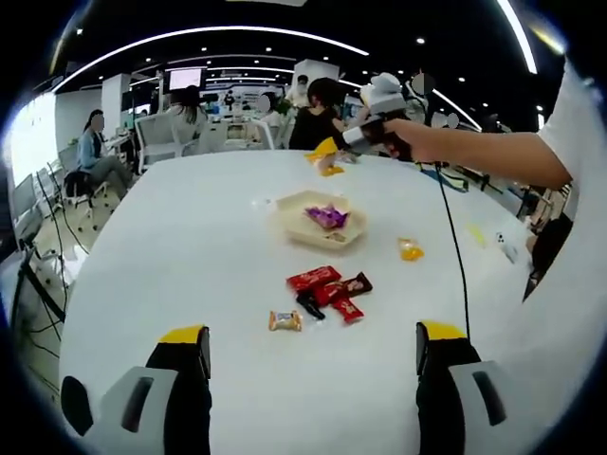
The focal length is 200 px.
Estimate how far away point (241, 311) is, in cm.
25.3
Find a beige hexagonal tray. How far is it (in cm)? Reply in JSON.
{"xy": [294, 212], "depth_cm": 47.3}
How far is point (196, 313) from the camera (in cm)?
23.4
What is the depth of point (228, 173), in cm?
65.7
